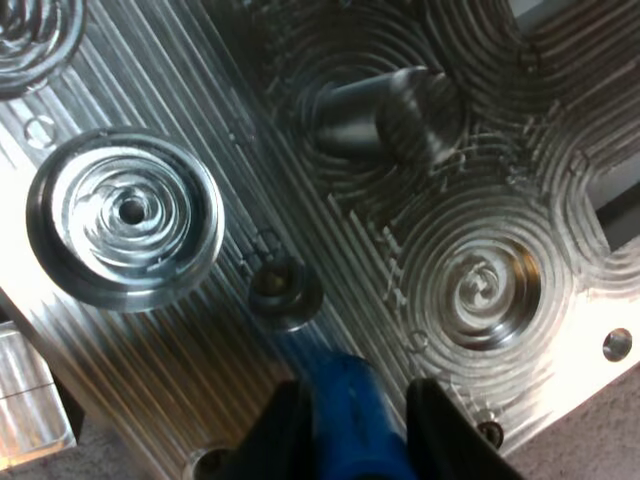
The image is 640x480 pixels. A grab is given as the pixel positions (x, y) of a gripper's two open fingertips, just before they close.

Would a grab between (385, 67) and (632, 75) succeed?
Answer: No

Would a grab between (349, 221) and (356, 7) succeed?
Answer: Yes

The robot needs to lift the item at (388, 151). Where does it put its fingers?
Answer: [[365, 24], [369, 207]]

